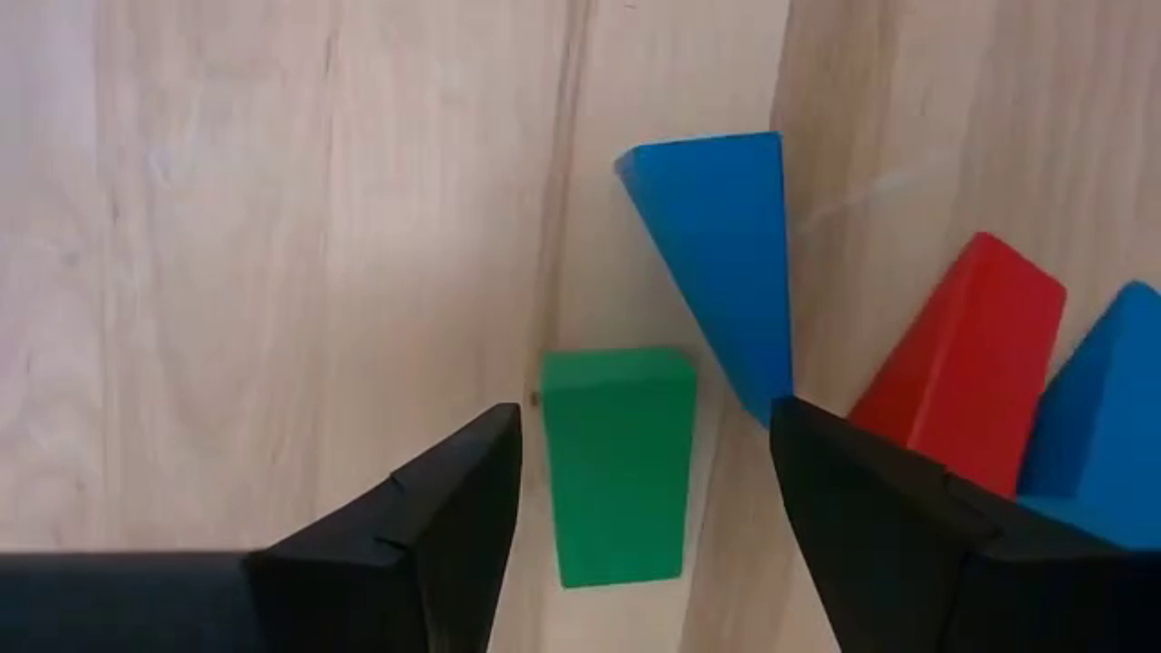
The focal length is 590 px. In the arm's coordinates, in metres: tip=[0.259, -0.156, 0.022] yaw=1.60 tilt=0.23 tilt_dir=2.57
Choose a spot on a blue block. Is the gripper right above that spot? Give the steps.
Blue block: at (721, 254)
Spot straight below the gripper: (627, 417)
Gap right in the image ≈ 0.013 m
Gap up in the image ≈ 0.033 m
Image right, in the arm's axes = (cos(yaw), sin(yaw)) = (cos(1.60), sin(1.60)) = (-0.029, 1.000)
Image up, in the arm's axes = (-sin(yaw), cos(yaw)) = (-1.000, -0.029)
Move = gap right · image right + gap up · image up = 0.013 · (-0.029, 1.000) + 0.033 · (-1.000, -0.029) = (-0.033, 0.012) m
Target = tip + move = (0.259, -0.156) + (-0.033, 0.012) = (0.226, -0.144) m
Distance to move = √((-0.033)² + 0.012²) = 0.035 m
Lined up (within 0.02 m)? 0.035 ≥ 0.02, so no
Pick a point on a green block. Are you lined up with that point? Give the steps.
Green block: at (617, 465)
Spot straight below the gripper: (627, 417)
Gap right in the image ≈ -0.001 m
Gap up in the image ≈ -0.011 m
Image right, in the arm's axes = (cos(yaw), sin(yaw)) = (cos(1.60), sin(1.60)) = (-0.029, 1.000)
Image up, in the arm's axes = (-sin(yaw), cos(yaw)) = (-1.000, -0.029)
Move = gap right · image right + gap up · image up = -0.001 · (-0.029, 1.000) + (-0.011) · (-1.000, -0.029) = (0.011, -0.001) m
Target = tip + move = (0.259, -0.156) + (0.011, -0.001) = (0.270, -0.157) m
Distance to move = √(0.011² + (-0.001)²) = 0.011 m
Lined up (within 0.02 m)? 0.011 < 0.02, so yes
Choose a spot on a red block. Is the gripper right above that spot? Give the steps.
Red block: at (967, 363)
Spot straight below the gripper: (627, 417)
Gap right in the image ≈ 0.076 m
Gap up in the image ≈ 0.009 m
Image right, in the arm's axes = (cos(yaw), sin(yaw)) = (cos(1.60), sin(1.60)) = (-0.029, 1.000)
Image up, in the arm's axes = (-sin(yaw), cos(yaw)) = (-1.000, -0.029)
Move = gap right · image right + gap up · image up = 0.076 · (-0.029, 1.000) + 0.009 · (-1.000, -0.029) = (-0.011, 0.076) m
Target = tip + move = (0.259, -0.156) + (-0.011, 0.076) = (0.248, -0.080) m
Distance to move = √((-0.011)² + 0.076²) = 0.077 m
Lined up (within 0.02 m)? 0.077 ≥ 0.02, so no
